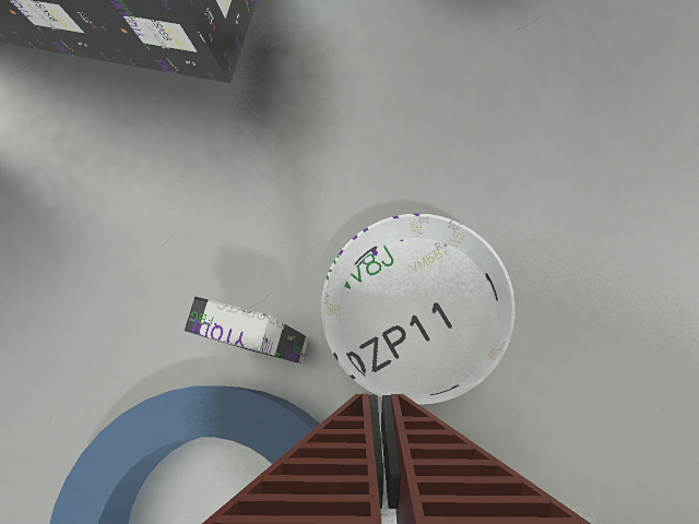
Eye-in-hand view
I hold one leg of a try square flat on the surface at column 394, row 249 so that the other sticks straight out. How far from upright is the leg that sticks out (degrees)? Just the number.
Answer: 0
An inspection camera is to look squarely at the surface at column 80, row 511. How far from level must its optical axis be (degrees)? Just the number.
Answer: 90
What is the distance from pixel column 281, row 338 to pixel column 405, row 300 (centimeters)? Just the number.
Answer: 5.7
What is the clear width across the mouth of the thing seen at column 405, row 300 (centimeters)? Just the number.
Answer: 6.6
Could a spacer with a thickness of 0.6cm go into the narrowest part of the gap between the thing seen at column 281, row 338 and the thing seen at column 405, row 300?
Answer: Yes
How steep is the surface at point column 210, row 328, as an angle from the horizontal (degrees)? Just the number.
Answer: 1
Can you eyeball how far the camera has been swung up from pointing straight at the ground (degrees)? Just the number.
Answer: 15
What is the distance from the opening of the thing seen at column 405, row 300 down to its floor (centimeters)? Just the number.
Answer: 2.0
